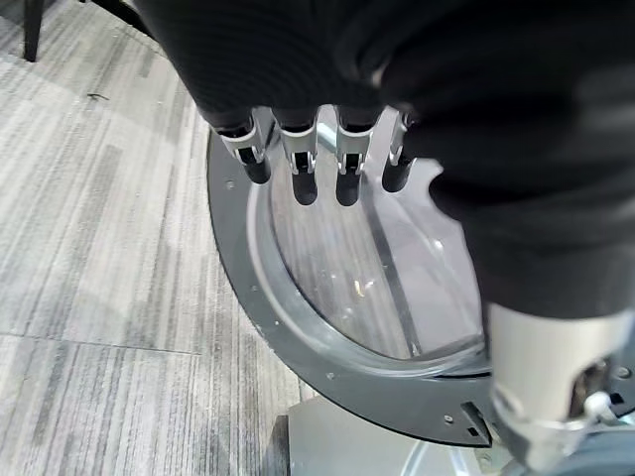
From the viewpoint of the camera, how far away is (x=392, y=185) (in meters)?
0.196

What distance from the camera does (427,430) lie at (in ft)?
0.934

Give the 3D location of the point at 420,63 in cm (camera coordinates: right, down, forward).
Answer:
(1.7, -3.4, 5.4)

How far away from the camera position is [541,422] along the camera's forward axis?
0.279 feet

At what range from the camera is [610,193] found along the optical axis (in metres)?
0.048

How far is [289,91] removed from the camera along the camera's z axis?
7.4cm

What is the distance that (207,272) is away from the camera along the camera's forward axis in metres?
0.643

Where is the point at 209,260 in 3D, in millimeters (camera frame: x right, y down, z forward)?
(-247, 6, 662)

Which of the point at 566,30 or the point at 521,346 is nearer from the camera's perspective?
the point at 566,30

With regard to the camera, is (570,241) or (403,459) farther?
(403,459)

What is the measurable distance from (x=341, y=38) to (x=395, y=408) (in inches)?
12.21

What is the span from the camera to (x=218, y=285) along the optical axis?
64.1cm

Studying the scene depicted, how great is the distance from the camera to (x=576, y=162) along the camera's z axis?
0.150 ft

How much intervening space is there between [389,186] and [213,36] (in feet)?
0.496

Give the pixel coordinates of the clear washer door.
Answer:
[327, 327]

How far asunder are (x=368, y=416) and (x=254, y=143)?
0.968 feet

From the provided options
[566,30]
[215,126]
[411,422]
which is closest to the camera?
[566,30]

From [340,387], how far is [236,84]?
0.314 m
